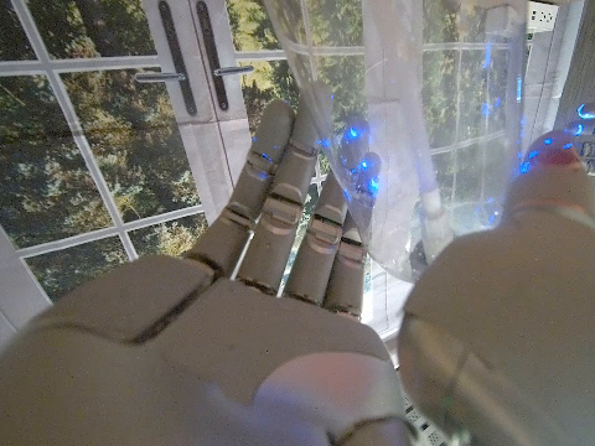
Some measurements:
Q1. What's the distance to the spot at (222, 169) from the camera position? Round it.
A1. 49 cm

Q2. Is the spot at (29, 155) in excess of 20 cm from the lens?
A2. yes

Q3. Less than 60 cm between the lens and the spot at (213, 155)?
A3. yes

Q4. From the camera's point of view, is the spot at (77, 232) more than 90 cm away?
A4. no

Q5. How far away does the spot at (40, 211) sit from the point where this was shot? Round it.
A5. 42 cm

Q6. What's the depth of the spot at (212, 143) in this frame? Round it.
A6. 47 cm

